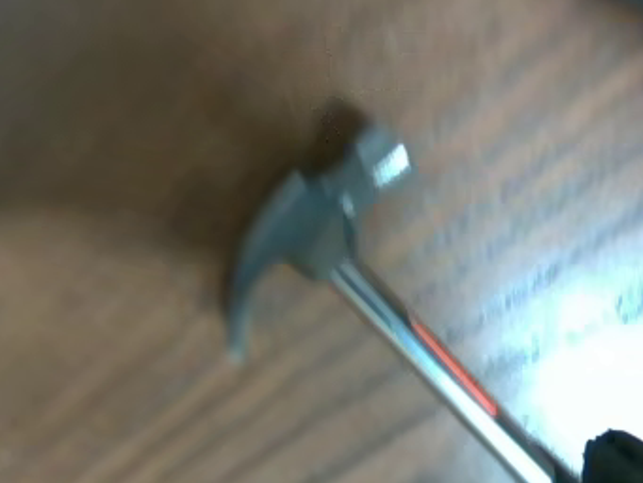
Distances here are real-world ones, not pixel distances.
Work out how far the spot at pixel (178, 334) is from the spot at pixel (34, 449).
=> 5.9 cm.
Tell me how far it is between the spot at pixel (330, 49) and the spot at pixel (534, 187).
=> 6.2 cm.
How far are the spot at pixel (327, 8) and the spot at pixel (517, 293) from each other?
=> 8.8 cm.
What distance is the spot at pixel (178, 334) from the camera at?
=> 16.9 cm.
